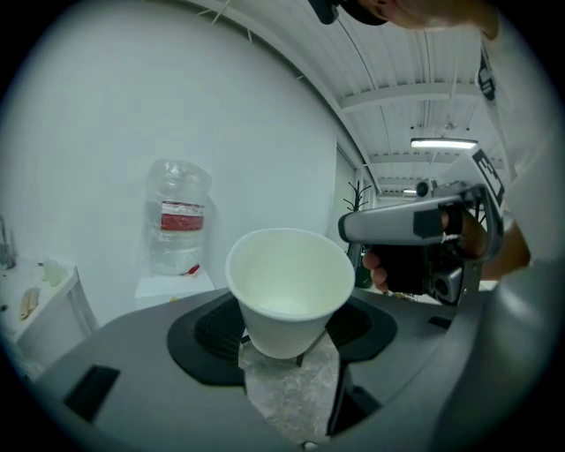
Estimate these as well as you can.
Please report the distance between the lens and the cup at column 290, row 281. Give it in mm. Somewhere near 92 mm.
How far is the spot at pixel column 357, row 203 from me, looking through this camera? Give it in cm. 151.7 cm, roughly.
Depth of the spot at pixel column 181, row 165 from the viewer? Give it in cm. Close to 37.8 cm.
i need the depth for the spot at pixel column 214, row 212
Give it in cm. Approximately 70.8 cm.
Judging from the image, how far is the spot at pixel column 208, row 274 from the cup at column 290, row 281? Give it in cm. About 80.1 cm apart.
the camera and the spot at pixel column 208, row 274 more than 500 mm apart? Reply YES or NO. YES.
